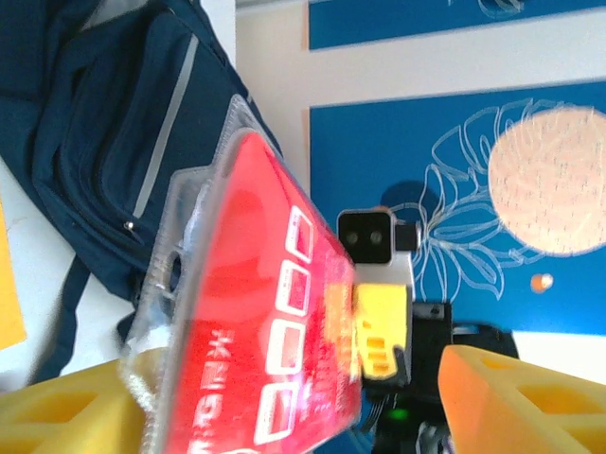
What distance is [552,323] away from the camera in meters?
0.61

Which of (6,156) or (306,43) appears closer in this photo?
(6,156)

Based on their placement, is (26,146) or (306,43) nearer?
(26,146)

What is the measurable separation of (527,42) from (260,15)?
1.630ft

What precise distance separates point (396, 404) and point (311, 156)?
0.50m

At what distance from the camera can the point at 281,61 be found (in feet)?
2.43

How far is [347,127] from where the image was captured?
0.71 metres

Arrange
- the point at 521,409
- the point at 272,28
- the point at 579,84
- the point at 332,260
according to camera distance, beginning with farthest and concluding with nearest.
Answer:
the point at 272,28 > the point at 579,84 > the point at 332,260 > the point at 521,409

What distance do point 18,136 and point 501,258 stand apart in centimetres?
67.2

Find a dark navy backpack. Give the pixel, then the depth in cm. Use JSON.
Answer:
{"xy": [104, 123], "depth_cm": 33.5}

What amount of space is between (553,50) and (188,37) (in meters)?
0.59

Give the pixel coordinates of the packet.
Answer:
(265, 312)

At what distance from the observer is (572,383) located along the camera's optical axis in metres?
0.07

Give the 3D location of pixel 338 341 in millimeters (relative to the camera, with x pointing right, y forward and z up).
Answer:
(15, 156, -49)

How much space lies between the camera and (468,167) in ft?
2.14

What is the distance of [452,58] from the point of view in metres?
0.66

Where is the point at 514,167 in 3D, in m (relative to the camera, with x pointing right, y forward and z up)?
(0.360, 0.630, 0.100)

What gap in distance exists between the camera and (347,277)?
0.17m

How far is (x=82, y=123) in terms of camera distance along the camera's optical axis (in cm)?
31.9
